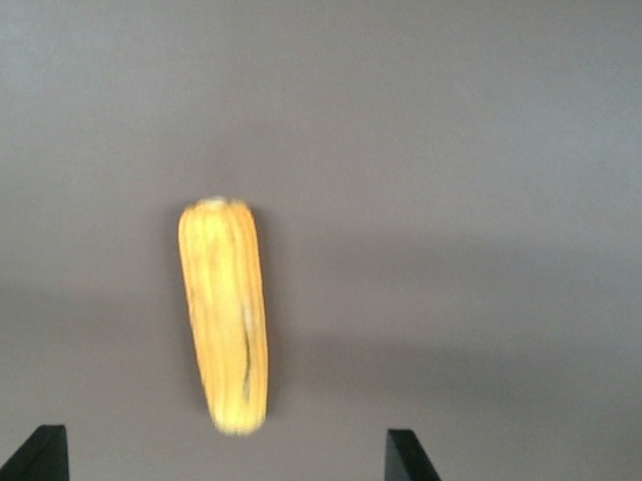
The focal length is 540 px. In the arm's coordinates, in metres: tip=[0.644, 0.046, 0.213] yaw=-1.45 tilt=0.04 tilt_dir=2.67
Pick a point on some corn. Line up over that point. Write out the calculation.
Corn: at (218, 236)
Spot straight below the gripper: (253, 298)
Gap right in the image ≈ -0.019 m
Gap up in the image ≈ 0.041 m
Image right, in the arm's axes = (cos(yaw), sin(yaw)) = (cos(-1.45), sin(-1.45)) = (0.121, -0.993)
Image up, in the arm's axes = (-sin(yaw), cos(yaw)) = (0.993, 0.121)
Move = gap right × image right + gap up × image up = -0.019 × (0.121, -0.993) + 0.041 × (0.993, 0.121) = (0.038, 0.024) m
Target = tip + move = (0.644, 0.046) + (0.038, 0.024) = (0.682, 0.070) m
Length of the move = √(0.038² + 0.024²) = 0.045 m
Already lined up (within 0.02 m)? 0.045 ≥ 0.02, so no
